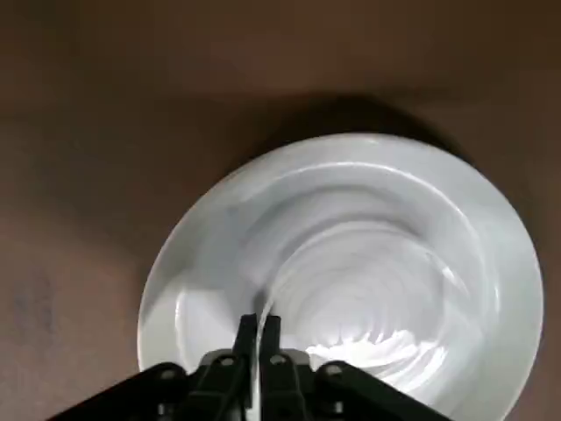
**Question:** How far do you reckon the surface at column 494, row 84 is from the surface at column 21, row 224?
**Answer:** 22.0 cm

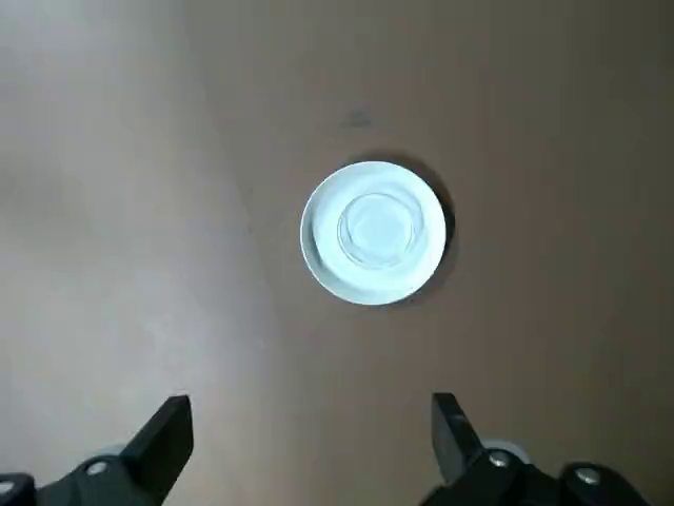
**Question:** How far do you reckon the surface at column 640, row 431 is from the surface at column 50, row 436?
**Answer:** 88.3 cm

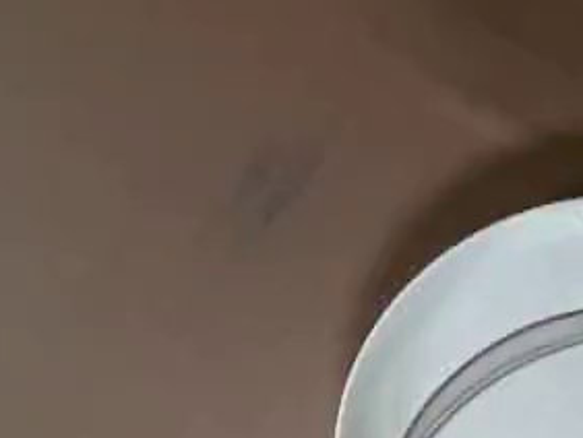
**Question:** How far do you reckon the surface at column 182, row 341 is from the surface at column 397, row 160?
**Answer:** 9.9 cm

